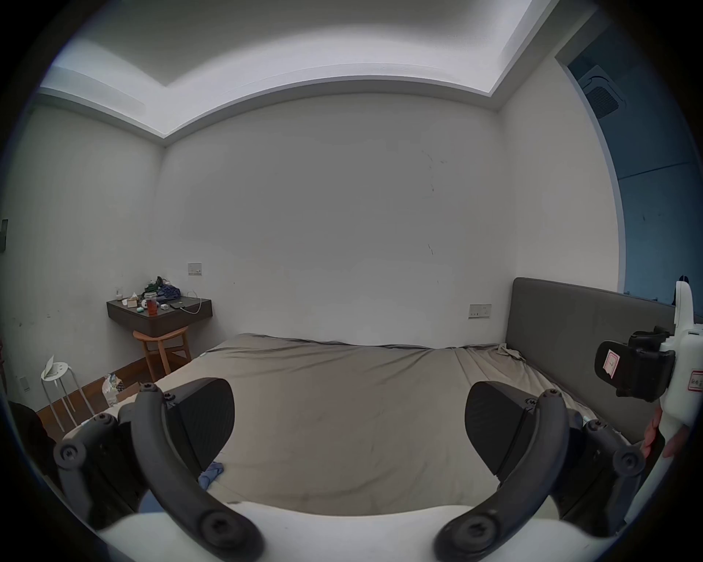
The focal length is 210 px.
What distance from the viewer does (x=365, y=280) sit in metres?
1.30

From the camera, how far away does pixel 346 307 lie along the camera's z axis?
1333 mm

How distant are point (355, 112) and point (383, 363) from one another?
1.69m

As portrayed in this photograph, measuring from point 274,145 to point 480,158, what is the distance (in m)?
1.50

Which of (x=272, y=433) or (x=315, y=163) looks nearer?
(x=272, y=433)

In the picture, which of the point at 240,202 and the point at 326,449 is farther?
the point at 240,202

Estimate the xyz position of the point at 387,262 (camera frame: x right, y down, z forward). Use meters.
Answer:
(0.224, -0.119, 1.279)

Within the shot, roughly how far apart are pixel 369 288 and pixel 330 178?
0.77 metres

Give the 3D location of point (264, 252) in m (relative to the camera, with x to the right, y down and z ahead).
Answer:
(-0.603, -0.201, 1.349)

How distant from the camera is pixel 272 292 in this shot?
4.502 feet

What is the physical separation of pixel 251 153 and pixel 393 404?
1.83 metres

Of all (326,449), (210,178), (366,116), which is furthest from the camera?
(210,178)

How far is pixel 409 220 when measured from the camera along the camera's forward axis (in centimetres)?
123.9

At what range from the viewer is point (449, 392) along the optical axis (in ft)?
2.58

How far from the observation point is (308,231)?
4.280 feet

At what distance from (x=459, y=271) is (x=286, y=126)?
5.323 ft

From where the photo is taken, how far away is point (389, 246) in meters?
1.27

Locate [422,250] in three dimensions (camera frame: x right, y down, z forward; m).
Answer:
(0.447, -0.196, 1.251)

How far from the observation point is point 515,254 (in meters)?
1.18

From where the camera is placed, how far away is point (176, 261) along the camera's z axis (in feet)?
4.72

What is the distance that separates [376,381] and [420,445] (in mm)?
425

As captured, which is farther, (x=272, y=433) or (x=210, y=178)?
(x=210, y=178)

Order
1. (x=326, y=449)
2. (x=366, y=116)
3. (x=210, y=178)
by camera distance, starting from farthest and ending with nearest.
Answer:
(x=210, y=178)
(x=366, y=116)
(x=326, y=449)
